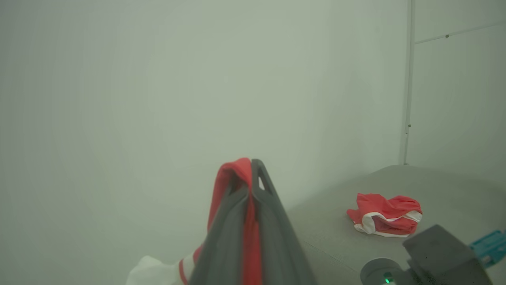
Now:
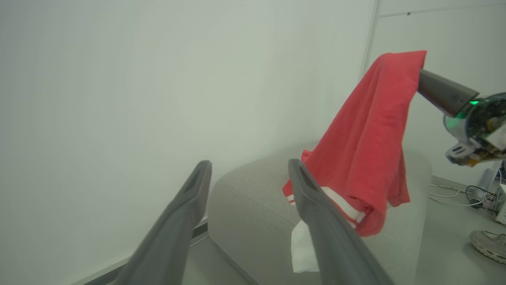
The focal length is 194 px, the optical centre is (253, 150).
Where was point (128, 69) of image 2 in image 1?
[198, 135]
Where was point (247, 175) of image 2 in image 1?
[301, 218]
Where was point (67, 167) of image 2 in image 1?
[152, 219]
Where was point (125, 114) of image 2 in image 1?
[195, 171]
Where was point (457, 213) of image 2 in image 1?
out of view
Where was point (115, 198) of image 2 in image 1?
[186, 243]
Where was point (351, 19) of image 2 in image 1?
[385, 53]
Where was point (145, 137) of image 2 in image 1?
[210, 188]
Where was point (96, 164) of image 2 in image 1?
[173, 214]
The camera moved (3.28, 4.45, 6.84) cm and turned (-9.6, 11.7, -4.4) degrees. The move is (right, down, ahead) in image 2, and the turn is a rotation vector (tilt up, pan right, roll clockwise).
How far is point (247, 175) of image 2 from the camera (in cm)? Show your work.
In image 1: (301, 218)
Lens distortion: small
Corrected for the turn = (301, 218) rotated by (9.6, -11.7, 4.4) degrees = (255, 184)
Shift in y = 184 - 175 = 9 px, too small to triangulate
Estimated depth ~ 66.2 cm
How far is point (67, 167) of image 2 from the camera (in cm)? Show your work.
In image 1: (152, 219)
Lens distortion: too large to triangulate
Estimated depth ~ 46.5 cm
